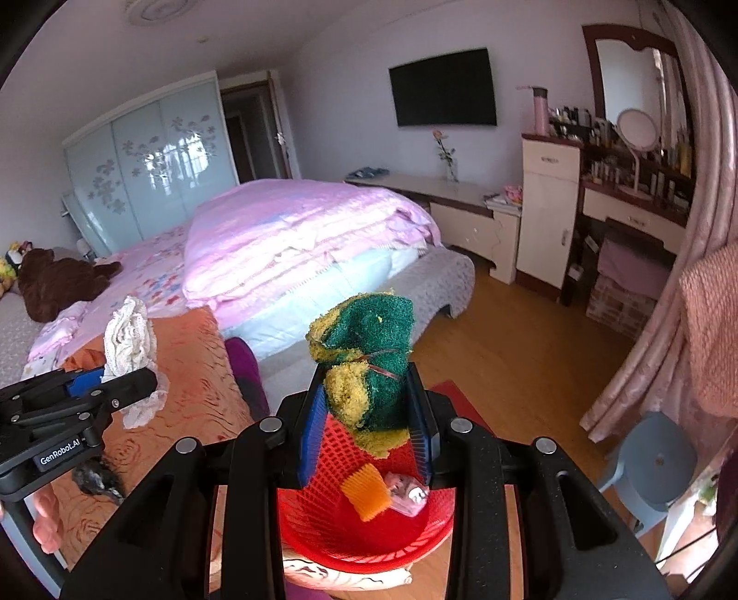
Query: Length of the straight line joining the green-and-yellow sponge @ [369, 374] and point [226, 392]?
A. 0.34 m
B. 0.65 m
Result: A
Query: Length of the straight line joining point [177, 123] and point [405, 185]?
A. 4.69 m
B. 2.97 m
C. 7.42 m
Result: B
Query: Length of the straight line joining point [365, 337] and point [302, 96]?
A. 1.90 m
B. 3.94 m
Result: B
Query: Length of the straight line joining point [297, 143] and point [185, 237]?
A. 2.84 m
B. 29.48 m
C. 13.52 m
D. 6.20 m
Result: A
